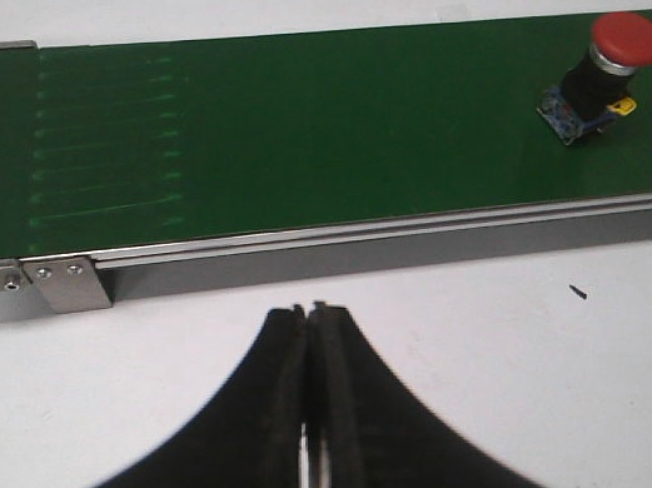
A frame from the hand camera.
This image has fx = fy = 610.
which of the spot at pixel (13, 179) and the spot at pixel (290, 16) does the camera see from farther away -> spot at pixel (290, 16)
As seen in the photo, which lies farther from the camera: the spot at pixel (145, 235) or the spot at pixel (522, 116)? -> spot at pixel (522, 116)
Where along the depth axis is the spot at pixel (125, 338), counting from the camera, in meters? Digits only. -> 0.370
